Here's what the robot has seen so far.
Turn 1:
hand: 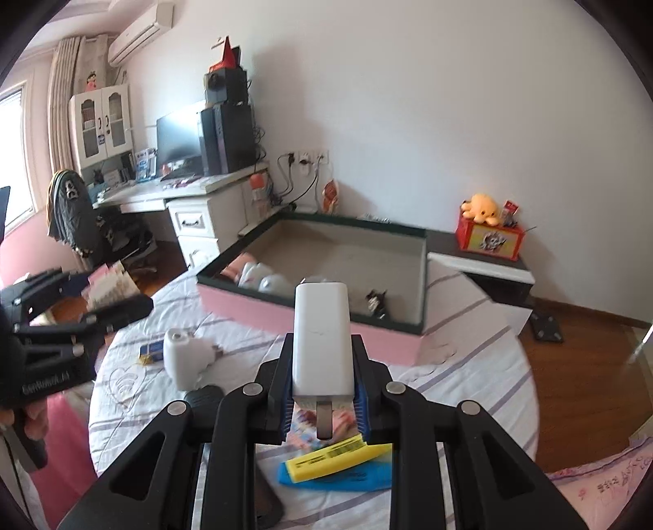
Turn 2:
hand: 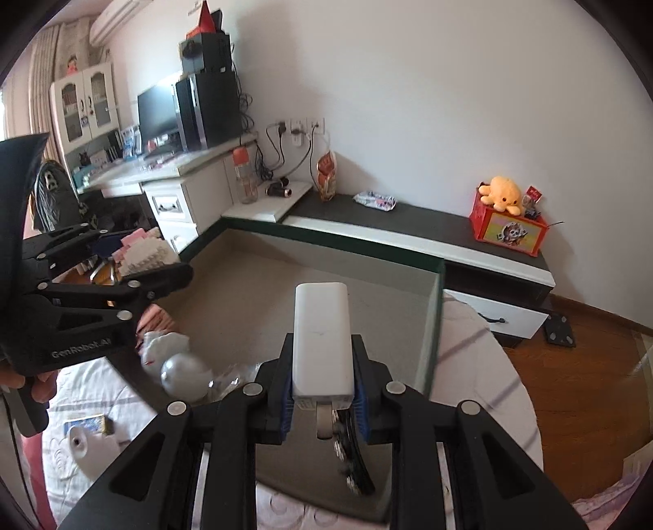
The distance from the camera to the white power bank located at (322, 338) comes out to 3.7 inches.
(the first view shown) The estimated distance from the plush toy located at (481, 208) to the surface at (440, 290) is 35.2 inches.
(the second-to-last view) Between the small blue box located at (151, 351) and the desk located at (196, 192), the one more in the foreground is the small blue box.
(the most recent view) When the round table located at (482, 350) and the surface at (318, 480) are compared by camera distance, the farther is the round table located at (482, 350).
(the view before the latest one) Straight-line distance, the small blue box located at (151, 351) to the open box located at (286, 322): 6.9 inches.
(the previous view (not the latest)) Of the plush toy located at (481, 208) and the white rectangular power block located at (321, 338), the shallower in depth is the white rectangular power block.
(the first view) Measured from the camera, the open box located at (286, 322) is 10.8 inches away.
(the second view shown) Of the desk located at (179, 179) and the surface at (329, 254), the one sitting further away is the desk located at (179, 179).
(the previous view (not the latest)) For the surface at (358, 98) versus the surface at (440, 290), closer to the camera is the surface at (440, 290).
